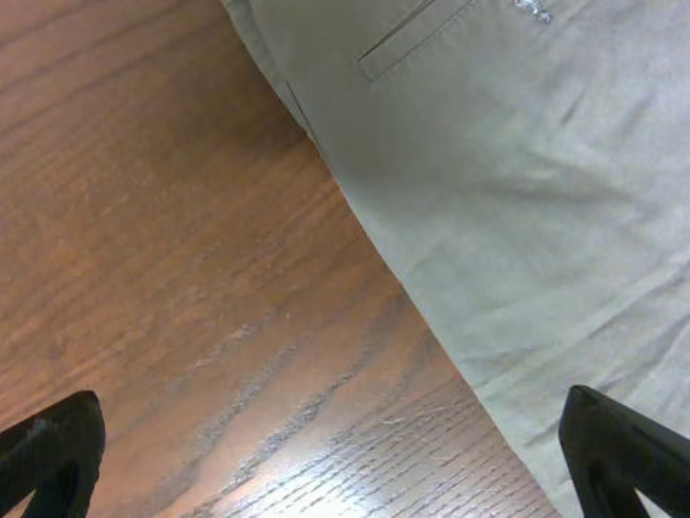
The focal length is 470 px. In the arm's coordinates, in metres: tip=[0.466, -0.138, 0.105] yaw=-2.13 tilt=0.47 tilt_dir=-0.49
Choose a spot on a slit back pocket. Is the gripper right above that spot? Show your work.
Slit back pocket: pixel (397, 51)
Going straight down, the gripper lands at: (337, 347)
Gap right in the image ~ 0.025 m
Gap up in the image ~ 0.123 m
Image right, in the arm's axes = (cos(yaw), sin(yaw)) = (cos(-2.13), sin(-2.13)) = (-0.531, -0.848)
Image up, in the arm's axes = (-sin(yaw), cos(yaw)) = (0.848, -0.531)
Move = gap right * image right + gap up * image up = 0.025 * (-0.531, -0.848) + 0.123 * (0.848, -0.531) = (0.091, -0.087) m
Target = tip + move = (0.466, -0.138) + (0.091, -0.087) = (0.557, -0.225) m
Distance to move = sqrt(0.091**2 + (-0.087)**2) = 0.126 m
Lined up (within 0.02 m)? 0.126 >= 0.02, so no
